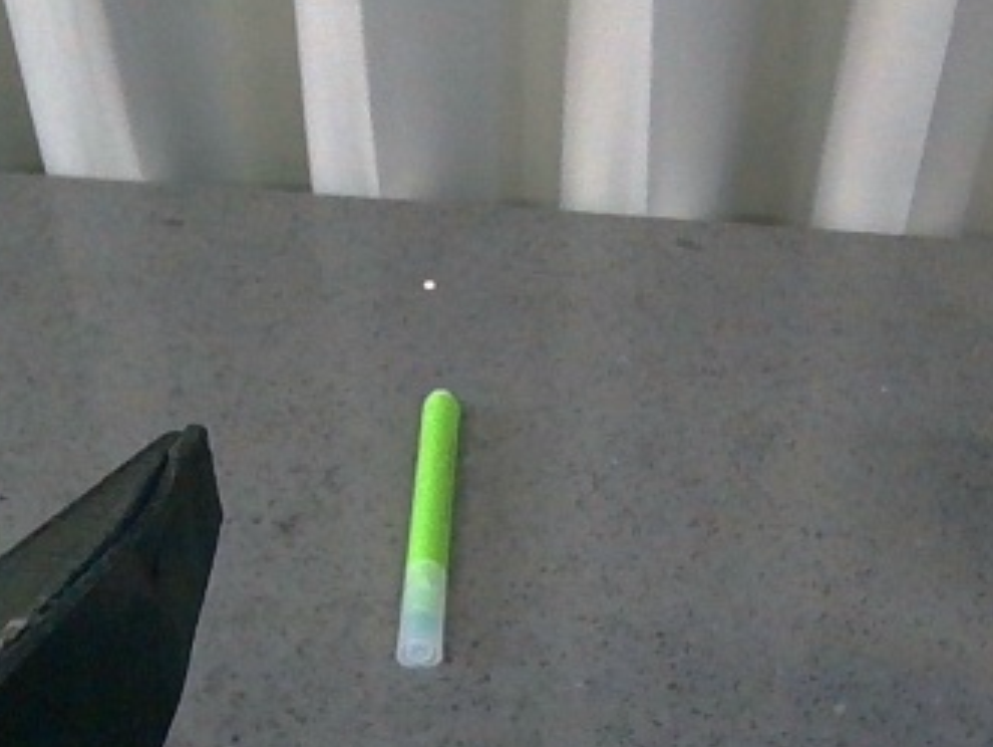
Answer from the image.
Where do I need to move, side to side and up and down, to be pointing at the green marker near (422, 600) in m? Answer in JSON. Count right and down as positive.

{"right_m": -0.065, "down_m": 0.260}

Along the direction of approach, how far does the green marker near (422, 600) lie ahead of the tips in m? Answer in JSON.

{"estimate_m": 0.227}

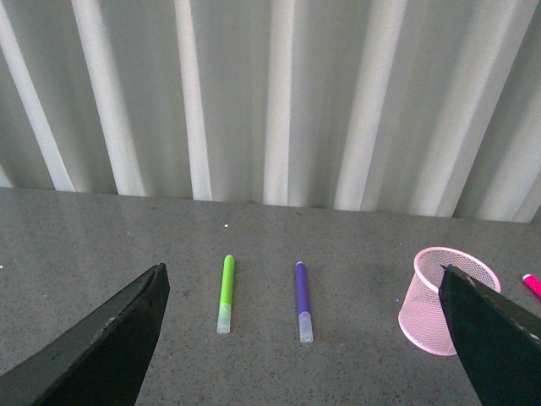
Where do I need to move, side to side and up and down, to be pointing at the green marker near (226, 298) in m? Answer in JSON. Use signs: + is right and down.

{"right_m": -0.068, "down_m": 0.260}

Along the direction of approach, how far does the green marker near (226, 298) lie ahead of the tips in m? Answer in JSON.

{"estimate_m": 0.253}

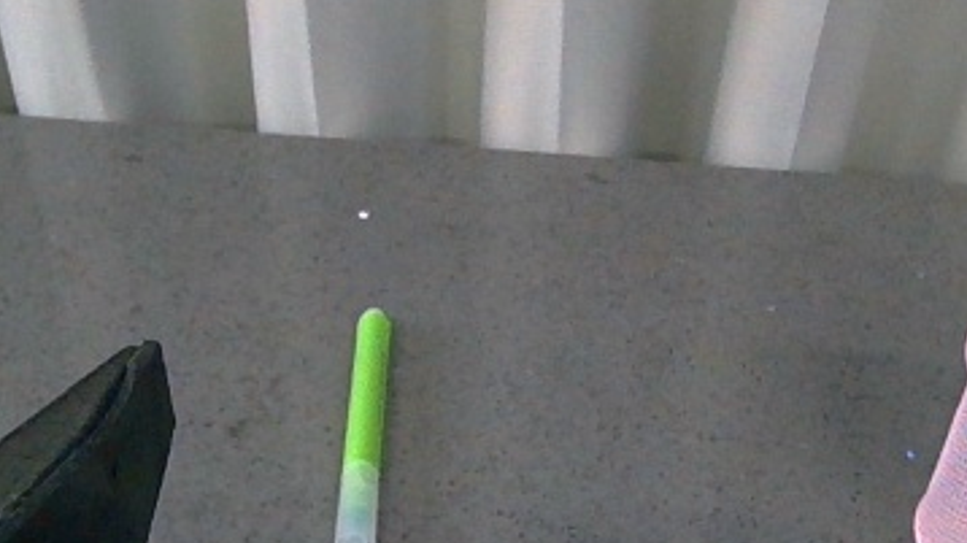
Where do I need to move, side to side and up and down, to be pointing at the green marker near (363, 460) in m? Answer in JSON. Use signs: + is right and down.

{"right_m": -0.064, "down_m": 0.258}

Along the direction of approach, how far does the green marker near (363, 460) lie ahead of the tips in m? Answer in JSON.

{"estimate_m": 0.246}

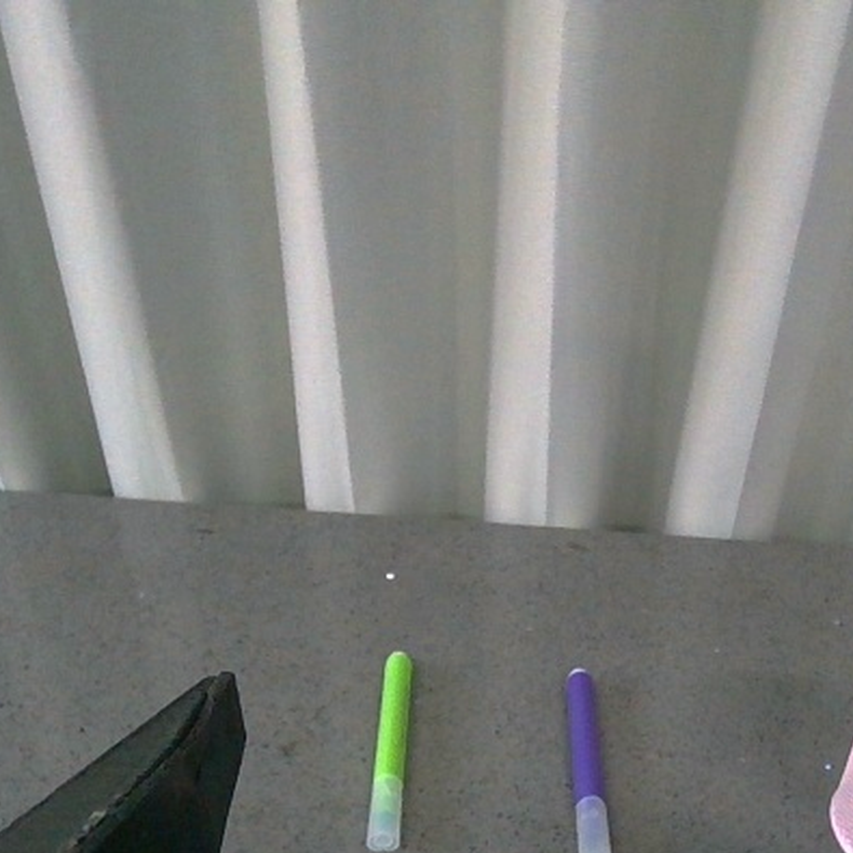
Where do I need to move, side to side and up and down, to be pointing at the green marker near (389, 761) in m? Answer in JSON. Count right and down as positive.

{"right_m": -0.068, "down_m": 0.261}

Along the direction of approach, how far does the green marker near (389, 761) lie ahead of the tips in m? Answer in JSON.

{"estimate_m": 0.253}

